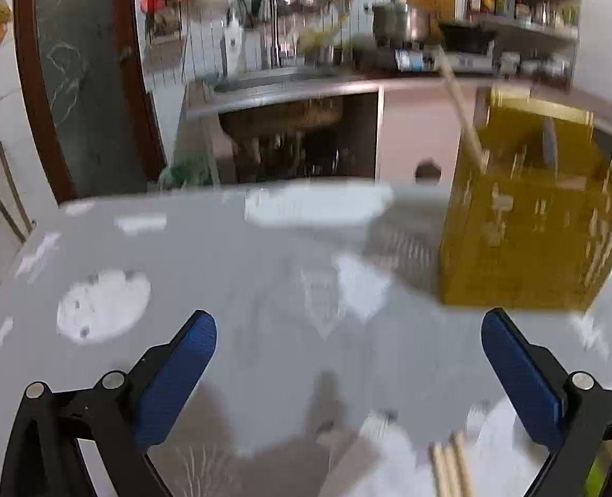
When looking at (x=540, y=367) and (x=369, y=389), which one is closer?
(x=540, y=367)

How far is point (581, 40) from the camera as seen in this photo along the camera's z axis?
1071 millimetres

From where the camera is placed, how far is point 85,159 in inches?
49.88

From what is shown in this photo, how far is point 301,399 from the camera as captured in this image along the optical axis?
0.205 m

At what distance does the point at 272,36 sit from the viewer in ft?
3.798

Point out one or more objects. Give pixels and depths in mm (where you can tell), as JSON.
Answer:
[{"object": "sink counter", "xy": [284, 88], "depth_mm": 885}, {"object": "brown door", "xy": [84, 45]}, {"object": "wooden chopstick", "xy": [457, 98]}, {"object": "yellow slotted utensil holder", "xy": [530, 224], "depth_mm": 182}, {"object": "grey patterned table", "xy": [241, 287], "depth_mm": 289}]

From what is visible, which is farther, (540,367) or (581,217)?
(581,217)

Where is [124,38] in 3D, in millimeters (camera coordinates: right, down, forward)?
(-802, -846, 992)

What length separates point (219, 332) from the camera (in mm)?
252

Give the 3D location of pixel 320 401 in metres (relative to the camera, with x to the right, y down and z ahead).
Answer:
(0.007, 0.104, 0.203)

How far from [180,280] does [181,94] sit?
125.1cm

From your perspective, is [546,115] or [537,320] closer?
[546,115]

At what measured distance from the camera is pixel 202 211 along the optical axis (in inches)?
15.22

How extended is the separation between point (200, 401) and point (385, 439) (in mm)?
128

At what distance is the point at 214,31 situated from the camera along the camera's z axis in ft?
3.661

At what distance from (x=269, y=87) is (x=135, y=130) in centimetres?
75.9

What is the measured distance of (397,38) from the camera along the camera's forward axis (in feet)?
3.397

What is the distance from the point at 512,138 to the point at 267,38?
129.8 cm
